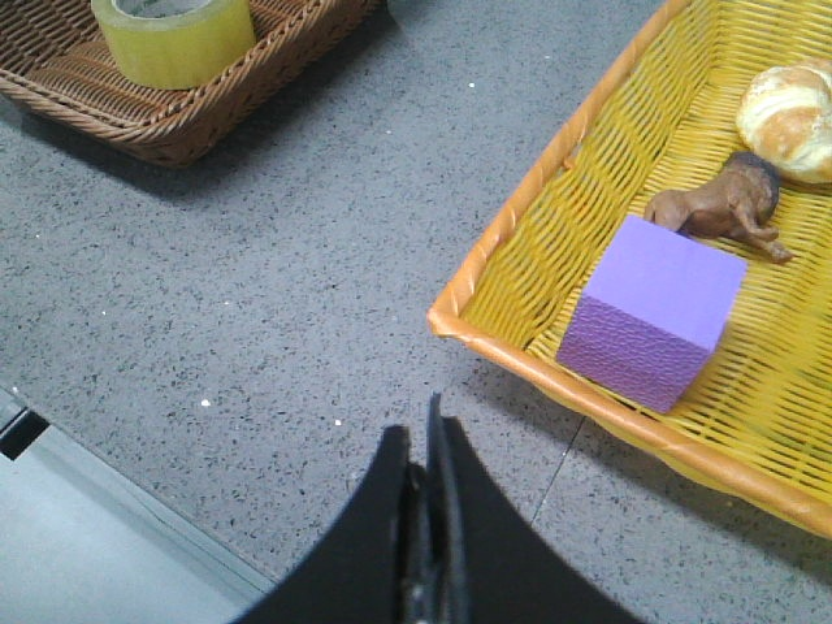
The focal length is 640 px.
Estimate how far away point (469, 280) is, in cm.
30.0
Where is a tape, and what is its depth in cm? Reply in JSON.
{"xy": [169, 44], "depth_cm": 46.0}
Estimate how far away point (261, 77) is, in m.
0.44
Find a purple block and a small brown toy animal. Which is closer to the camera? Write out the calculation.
Purple block: pixel (659, 293), depth ~ 29.0 cm
Small brown toy animal: pixel (732, 207), depth ~ 37.4 cm
Depths: 29.0 < 37.4
Answer: purple block
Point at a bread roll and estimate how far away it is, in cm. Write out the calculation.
Position in the image: (784, 116)
Endpoints: (783, 66), (783, 176)
Size in the image = 176 - 66 = 110 px
Physical size ~ 6.9 cm
Distance from the camera = focal length * physical size / size in the image = 640 * 6.9 / 110 = 40.1 cm
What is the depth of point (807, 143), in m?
0.39
